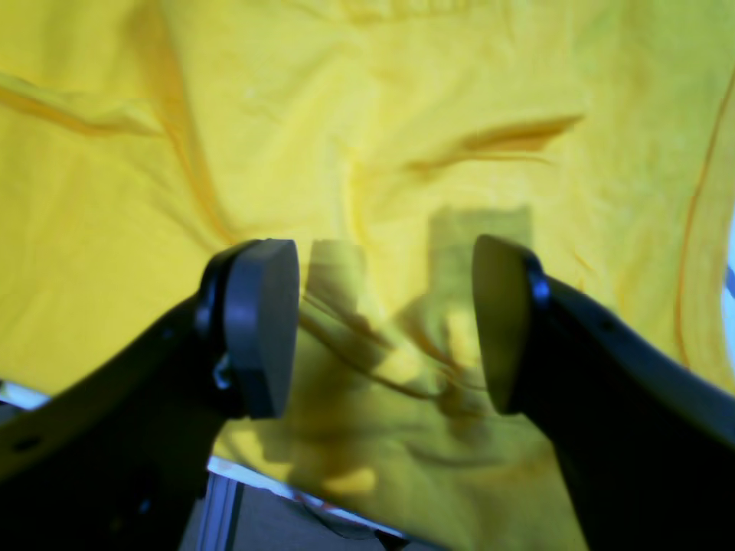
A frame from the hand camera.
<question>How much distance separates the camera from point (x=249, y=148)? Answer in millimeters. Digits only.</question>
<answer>164</answer>
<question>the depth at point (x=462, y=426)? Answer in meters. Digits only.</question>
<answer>0.156</answer>
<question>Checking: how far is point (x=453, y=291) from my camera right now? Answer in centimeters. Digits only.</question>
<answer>16.3</answer>
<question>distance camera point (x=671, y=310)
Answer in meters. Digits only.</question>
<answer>0.161</answer>
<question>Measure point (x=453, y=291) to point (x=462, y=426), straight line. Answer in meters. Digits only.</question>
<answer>0.051</answer>
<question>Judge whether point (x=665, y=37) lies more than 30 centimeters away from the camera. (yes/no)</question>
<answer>no</answer>
